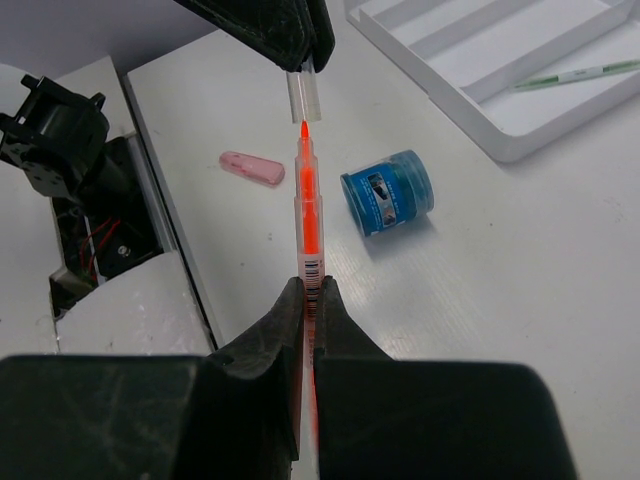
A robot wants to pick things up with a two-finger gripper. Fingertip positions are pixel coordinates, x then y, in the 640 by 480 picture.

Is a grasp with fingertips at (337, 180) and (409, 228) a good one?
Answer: Yes

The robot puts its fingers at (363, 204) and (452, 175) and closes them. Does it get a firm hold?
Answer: No

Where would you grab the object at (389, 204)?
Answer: [[343, 211], [432, 181]]

